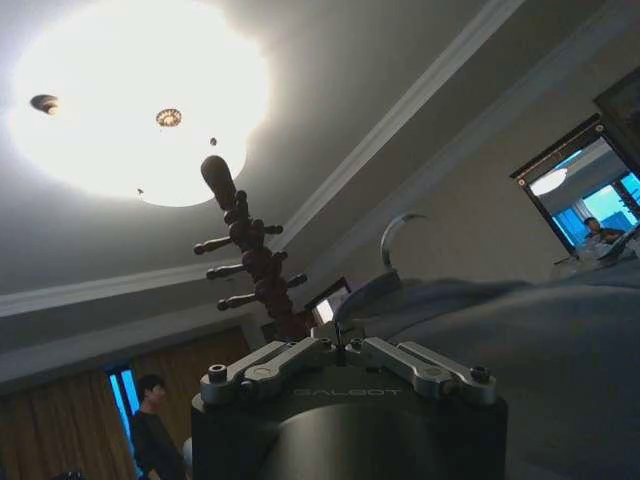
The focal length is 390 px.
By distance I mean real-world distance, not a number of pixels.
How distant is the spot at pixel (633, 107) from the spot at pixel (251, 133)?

2.71 m

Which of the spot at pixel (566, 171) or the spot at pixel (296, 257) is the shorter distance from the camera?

The spot at pixel (566, 171)

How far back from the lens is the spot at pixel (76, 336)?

3.79 m

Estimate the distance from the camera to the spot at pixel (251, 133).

2.52 m

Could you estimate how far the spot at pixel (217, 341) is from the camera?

5.30 m

